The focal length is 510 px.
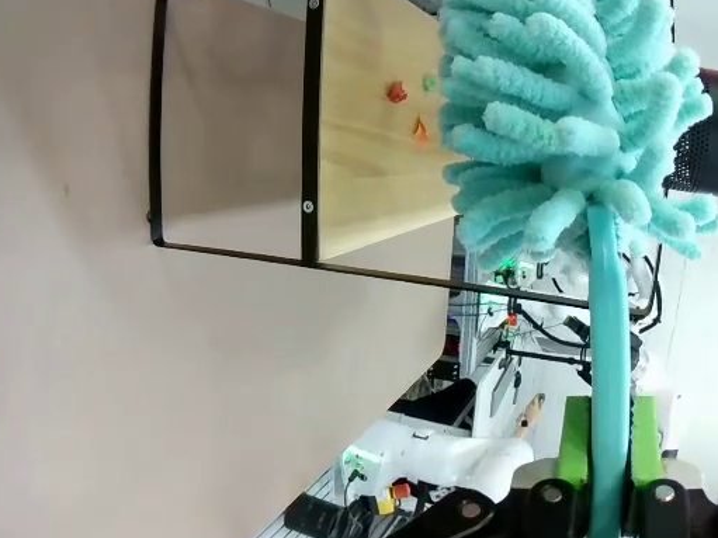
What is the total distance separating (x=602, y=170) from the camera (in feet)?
0.429

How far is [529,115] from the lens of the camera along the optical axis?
12.8 cm

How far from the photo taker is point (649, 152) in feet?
0.429

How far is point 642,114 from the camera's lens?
129mm

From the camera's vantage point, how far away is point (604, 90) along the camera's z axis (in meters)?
0.128

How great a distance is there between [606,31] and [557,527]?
0.138m

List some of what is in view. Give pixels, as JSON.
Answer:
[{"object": "handle", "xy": [609, 351]}]

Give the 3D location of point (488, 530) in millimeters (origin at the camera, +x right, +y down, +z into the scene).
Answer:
(25, 52, 90)

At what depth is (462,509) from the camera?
0.093 meters

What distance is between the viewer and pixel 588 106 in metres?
0.130

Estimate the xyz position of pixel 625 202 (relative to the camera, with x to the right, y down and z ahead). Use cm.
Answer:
(7.2, -1.8, 12.4)

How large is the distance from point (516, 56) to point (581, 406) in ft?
0.327

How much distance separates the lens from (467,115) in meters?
0.147
